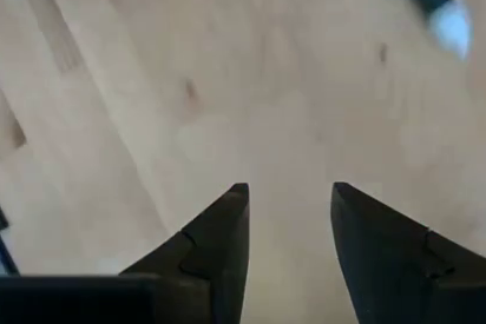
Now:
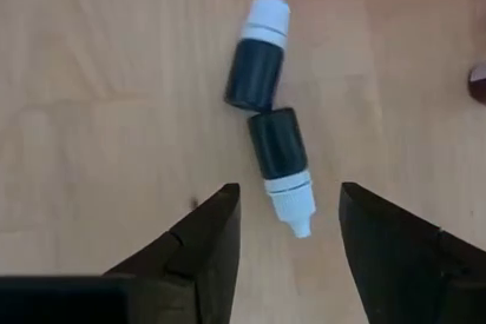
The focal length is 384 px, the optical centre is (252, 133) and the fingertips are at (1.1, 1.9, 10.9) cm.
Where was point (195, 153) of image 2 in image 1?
[374, 18]
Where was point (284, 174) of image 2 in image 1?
[435, 8]
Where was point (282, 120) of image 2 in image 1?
out of view
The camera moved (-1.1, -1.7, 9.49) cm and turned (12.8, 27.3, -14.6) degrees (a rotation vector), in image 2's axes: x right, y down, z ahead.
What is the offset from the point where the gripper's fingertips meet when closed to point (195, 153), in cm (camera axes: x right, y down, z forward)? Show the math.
Match in image 1: (374, 18)
Lens distortion: small
With the camera's turn undone = (374, 18) rotated by (-12.8, -27.3, 14.6) degrees = (199, 119)
Parallax in y = 119 - 153 = -34 px
Pixels from centre = 119 - 133 = -14 px
Depth = (focal length * move down - pixels from centre * move ahead) / parallax = (384 * (-1.7) - (-14) * 9.49) / (-34) = (-652.8 - (-132.86)) / (-34) = -519.94 / (-34) = 15.3 cm
Right of the camera = (x - centre x) * depth / focal length = (195 - 252) * 15.3 / 384 = -2.3 cm
Down from the camera = (y - centre y) * depth / focal length = (153 - 133) * 15.3 / 384 = 0.8 cm
From the fingertips = (right, down, depth) - fingertips = (-2.3, 0.8, 15.3) - (1.1, 1.9, 10.9) = (-3.4, -1.1, 4.4) cm
Would the fingertips close on that exact spot? no
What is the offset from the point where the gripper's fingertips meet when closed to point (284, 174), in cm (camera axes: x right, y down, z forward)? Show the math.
Match in image 1: (435, 8)
Lens distortion: small
With the camera's turn undone = (435, 8) rotated by (-12.8, -27.3, 14.6) degrees = (250, 128)
Parallax in y = 128 - 174 = -46 px
Pixels from centre = 128 - 133 = -5 px
Depth = (focal length * move down - pixels from centre * move ahead) / parallax = (384 * (-1.7) - (-5) * 9.49) / (-46) = (-652.8 - (-47.45)) / (-46) = -605.35 / (-46) = 13.2 cm
Right of the camera = (x - centre x) * depth / focal length = (284 - 252) * 13.2 / 384 = 1.1 cm
Down from the camera = (y - centre y) * depth / focal length = (174 - 133) * 13.2 / 384 = 1.4 cm
From the fingertips = (right, down, depth) - fingertips = (1.1, 1.4, 13.2) - (1.1, 1.9, 10.9) = (0.0, -0.5, 2.3) cm
Would the fingertips close on that exact spot? no
